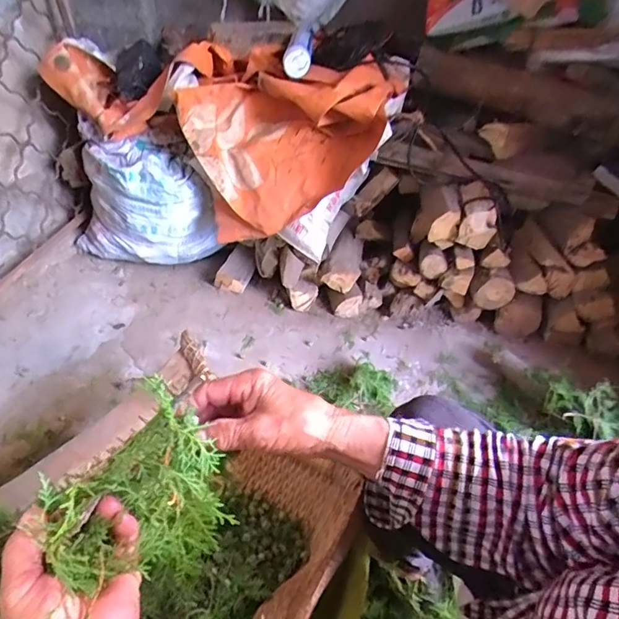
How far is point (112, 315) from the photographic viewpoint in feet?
4.056

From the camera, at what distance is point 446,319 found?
1.312 m

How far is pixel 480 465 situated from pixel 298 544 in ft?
1.285

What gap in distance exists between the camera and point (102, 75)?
4.177 ft

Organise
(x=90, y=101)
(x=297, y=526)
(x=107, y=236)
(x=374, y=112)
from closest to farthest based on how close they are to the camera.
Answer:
(x=297, y=526) → (x=374, y=112) → (x=90, y=101) → (x=107, y=236)

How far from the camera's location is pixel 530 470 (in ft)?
1.154

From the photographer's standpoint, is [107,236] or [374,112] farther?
[107,236]

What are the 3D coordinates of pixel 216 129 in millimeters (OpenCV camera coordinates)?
(-230, -447, 1138)

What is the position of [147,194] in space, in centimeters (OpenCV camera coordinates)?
(-42.0, -30.0, 118.9)

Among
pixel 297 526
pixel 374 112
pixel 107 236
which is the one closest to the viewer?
pixel 297 526

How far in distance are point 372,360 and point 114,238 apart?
0.825 meters

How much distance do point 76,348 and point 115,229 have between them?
372mm

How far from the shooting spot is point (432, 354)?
1.185 meters

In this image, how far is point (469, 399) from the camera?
1.101 metres

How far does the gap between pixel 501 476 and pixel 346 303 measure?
926mm

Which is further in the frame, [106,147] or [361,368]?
[106,147]

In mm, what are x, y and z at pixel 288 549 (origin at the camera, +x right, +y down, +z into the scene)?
(-30, 335, 639)

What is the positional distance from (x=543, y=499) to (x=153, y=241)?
1.185 metres

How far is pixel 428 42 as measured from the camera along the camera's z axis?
1182mm

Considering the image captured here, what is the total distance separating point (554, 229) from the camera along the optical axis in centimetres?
126.3

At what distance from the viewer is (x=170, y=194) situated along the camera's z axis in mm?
1187

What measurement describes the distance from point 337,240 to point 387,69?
1.489ft

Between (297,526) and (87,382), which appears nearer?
(297,526)
